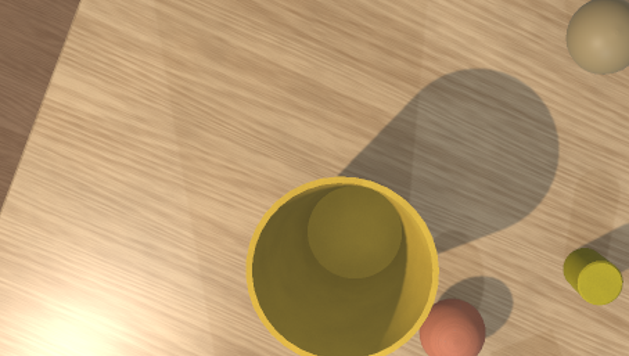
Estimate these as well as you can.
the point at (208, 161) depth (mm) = 438
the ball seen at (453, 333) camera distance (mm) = 393
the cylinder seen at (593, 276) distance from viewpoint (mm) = 382
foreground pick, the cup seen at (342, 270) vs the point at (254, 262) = point at (254, 262)
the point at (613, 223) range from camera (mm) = 414
